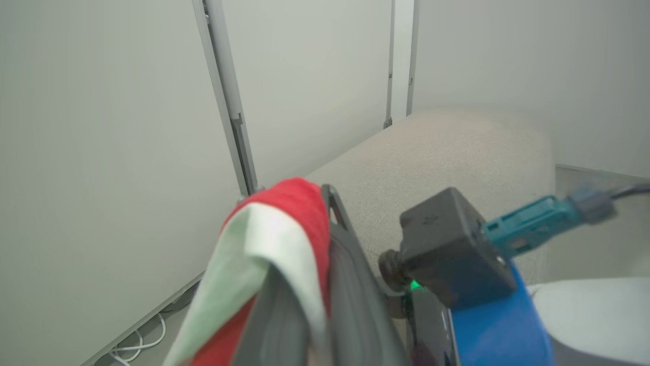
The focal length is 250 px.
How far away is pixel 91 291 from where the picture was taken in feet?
1.715

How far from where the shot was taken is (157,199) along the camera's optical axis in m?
0.600

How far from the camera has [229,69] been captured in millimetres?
676

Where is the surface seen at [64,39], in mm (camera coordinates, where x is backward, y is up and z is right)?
(-408, 241, -460)

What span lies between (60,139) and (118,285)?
0.353 meters

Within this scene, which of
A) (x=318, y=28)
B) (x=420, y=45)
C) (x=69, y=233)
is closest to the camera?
(x=69, y=233)

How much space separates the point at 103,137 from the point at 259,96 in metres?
0.416

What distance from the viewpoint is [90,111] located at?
0.461 metres

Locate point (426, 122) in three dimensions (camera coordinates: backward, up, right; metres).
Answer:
(-0.954, 0.208, 0.393)

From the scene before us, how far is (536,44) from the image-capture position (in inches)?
38.61

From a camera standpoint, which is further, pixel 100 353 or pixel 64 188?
pixel 100 353

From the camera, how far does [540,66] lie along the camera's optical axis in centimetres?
100.3

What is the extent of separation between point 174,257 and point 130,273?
0.343ft

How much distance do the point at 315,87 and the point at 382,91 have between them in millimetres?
590

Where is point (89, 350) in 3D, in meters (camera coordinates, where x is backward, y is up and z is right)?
(-0.537, -0.406, -0.546)

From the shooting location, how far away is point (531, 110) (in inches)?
42.75

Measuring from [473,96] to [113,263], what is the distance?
4.977ft

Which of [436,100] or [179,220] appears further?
[436,100]

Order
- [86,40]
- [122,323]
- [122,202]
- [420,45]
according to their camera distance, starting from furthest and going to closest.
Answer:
[420,45]
[122,323]
[122,202]
[86,40]

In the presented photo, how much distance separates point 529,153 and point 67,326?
118.6cm

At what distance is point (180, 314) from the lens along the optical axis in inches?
27.76

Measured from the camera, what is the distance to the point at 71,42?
417 mm

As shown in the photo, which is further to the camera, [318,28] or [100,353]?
[318,28]
